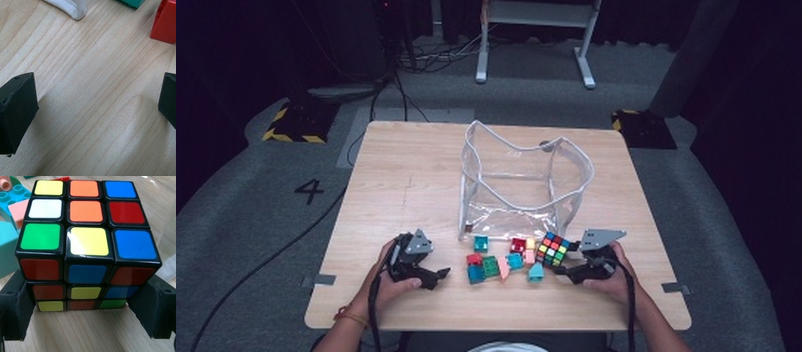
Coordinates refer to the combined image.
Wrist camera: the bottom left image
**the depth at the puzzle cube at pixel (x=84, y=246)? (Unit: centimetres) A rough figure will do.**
From the lens, the puzzle cube at pixel (x=84, y=246) is about 6 centimetres away.

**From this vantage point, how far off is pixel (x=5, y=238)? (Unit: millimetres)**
Pixel (x=5, y=238) is at a depth of 95 millimetres.

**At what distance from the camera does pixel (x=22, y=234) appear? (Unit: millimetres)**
Pixel (x=22, y=234) lies at roughly 59 millimetres from the camera.

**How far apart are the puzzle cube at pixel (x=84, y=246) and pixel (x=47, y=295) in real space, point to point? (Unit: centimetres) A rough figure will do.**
In the real scene, the puzzle cube at pixel (x=84, y=246) and pixel (x=47, y=295) are separated by 3 centimetres, point to point.

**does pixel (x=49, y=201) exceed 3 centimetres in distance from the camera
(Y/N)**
Y.

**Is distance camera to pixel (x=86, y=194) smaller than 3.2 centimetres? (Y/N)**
N.

